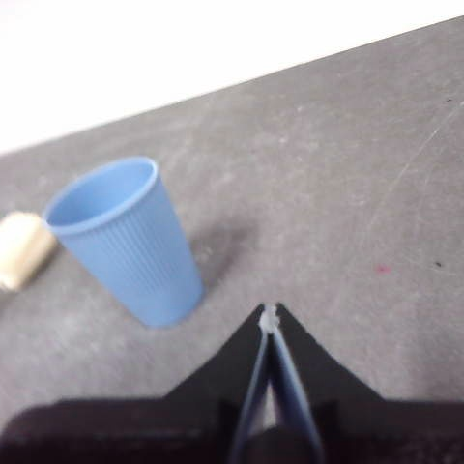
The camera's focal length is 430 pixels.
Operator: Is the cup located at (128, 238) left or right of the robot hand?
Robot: Left, as far as I can tell.
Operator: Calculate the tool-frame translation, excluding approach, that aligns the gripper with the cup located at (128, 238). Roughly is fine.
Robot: Go 0.09 meters left and 0.03 meters down.
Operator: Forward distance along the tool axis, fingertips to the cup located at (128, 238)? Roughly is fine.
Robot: Roughly 0.14 meters.
